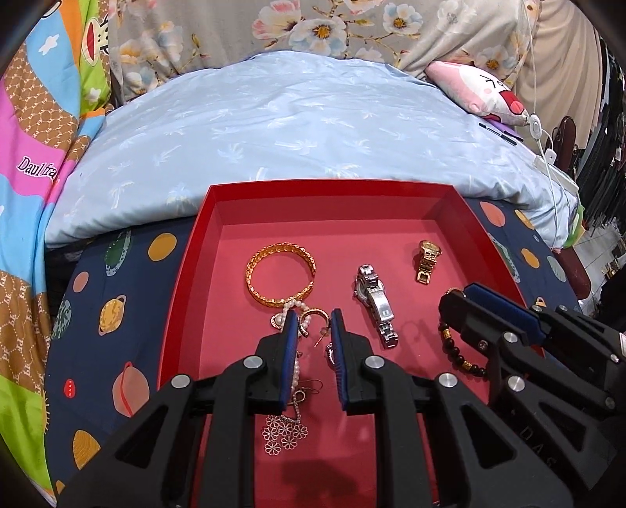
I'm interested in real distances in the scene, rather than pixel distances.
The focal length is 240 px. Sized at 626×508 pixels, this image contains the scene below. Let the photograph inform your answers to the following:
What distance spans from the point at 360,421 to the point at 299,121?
0.369 m

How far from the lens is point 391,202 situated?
225 millimetres

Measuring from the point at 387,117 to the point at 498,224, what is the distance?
27.7cm

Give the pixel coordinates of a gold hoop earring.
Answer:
(313,315)

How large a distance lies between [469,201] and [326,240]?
0.212 meters

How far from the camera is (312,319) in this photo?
171 millimetres

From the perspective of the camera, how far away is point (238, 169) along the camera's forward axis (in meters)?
0.235

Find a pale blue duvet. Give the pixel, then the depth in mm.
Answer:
(297,129), 304 mm

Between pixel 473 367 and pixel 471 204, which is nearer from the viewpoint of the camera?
pixel 473 367

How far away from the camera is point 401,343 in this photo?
0.161 meters

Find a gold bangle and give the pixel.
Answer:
(279, 274)

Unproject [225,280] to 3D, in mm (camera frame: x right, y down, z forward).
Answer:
(-72, 22, 188)

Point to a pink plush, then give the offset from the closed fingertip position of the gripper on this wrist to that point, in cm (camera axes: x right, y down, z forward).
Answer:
(477, 90), offset (56.8, -60.1, 40.8)

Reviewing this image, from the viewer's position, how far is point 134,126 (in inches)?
13.80

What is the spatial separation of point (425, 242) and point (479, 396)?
14.5 cm

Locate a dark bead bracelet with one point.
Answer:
[456, 350]

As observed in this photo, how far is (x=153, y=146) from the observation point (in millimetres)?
277

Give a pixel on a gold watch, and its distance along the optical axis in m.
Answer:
[426, 260], 0.190 m

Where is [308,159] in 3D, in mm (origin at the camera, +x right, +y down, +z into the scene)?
(-5, -105, 251)

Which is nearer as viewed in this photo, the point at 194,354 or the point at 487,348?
the point at 487,348

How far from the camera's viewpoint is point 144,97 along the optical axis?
0.487m

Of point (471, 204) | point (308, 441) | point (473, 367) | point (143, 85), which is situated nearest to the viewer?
point (308, 441)

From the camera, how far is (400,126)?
35.8 centimetres
